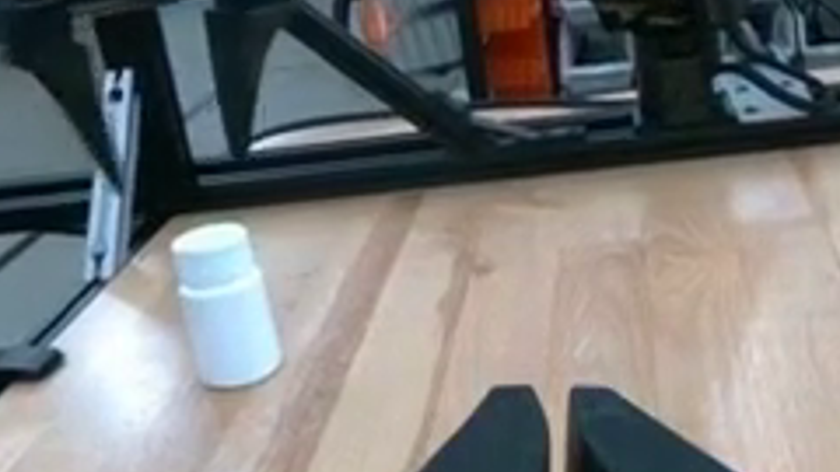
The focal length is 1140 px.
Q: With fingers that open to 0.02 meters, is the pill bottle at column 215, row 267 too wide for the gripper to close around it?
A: Yes.
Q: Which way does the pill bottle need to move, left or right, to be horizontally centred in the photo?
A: Right.
